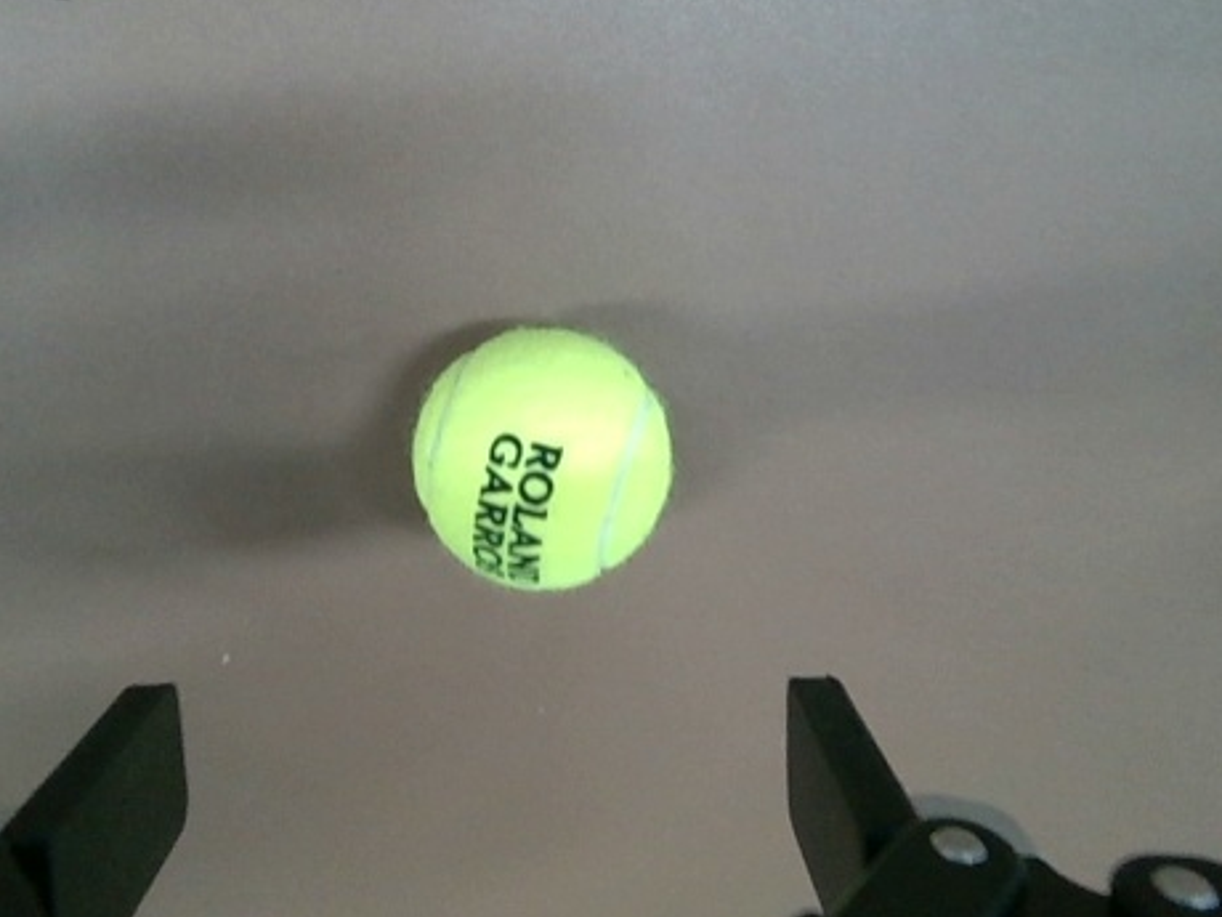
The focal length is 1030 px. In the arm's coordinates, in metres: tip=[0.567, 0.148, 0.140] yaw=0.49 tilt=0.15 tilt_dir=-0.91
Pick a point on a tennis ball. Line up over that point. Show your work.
Tennis ball: at (537, 442)
Where the gripper would land: (495, 481)
Offset right in the image ≈ 0.011 m
Offset up in the image ≈ 0.009 m
Image right, in the arm's axes = (cos(yaw), sin(yaw)) = (cos(0.49), sin(0.49)) = (0.882, 0.471)
Image up, in the arm's axes = (-sin(yaw), cos(yaw)) = (-0.471, 0.882)
Move = offset right * image right + offset up * image up = 0.011 * (0.882, 0.471) + 0.009 * (-0.471, 0.882) = (0.005, 0.013) m
Target = tip + move = (0.567, 0.148) + (0.005, 0.013) = (0.572, 0.161) m
Distance to move = sqrt(0.005^2 + 0.013^2) = 0.014 m
Lined up to begin with (within 0.02 m)? 0.014 < 0.02, so yes
